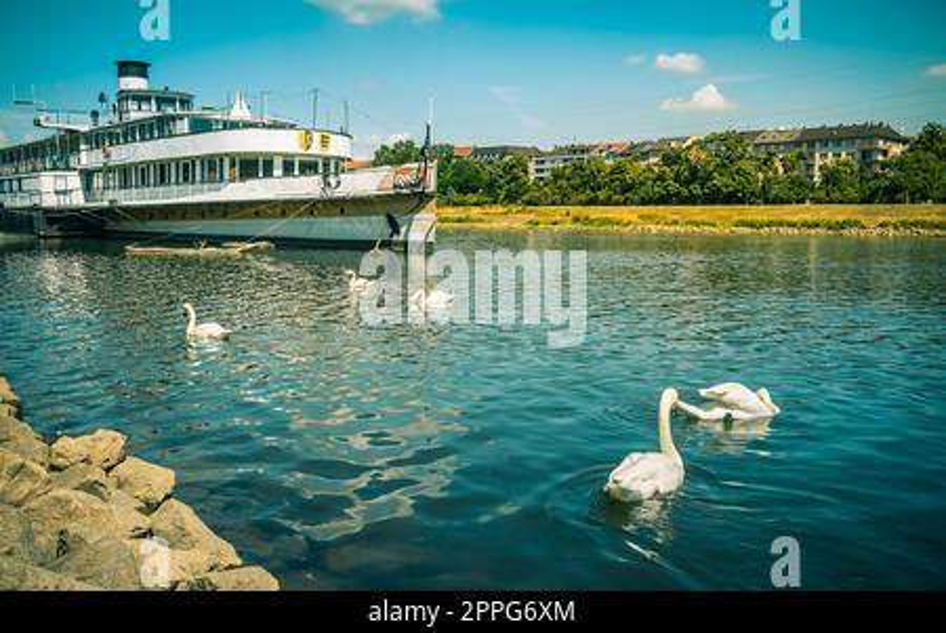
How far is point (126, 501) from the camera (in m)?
7.22
